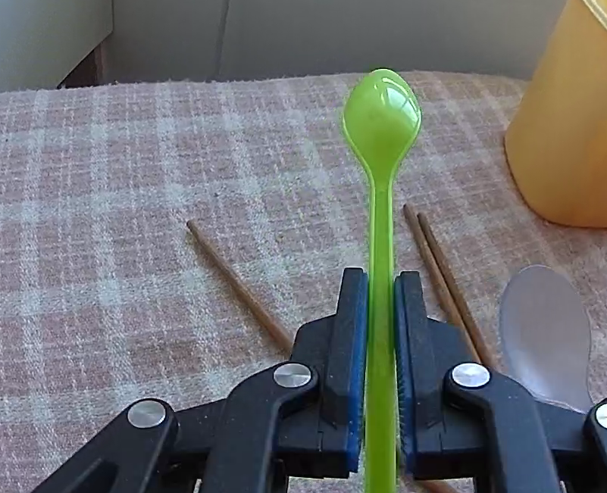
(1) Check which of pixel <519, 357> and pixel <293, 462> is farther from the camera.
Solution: Pixel <519, 357>
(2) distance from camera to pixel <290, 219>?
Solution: 23.7cm
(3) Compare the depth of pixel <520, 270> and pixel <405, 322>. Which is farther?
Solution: Pixel <520, 270>
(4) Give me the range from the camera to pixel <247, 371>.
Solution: 19.4cm
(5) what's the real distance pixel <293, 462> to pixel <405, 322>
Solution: 4.0cm
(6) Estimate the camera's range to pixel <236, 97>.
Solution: 27.6cm
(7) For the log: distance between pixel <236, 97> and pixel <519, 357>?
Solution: 22.0cm
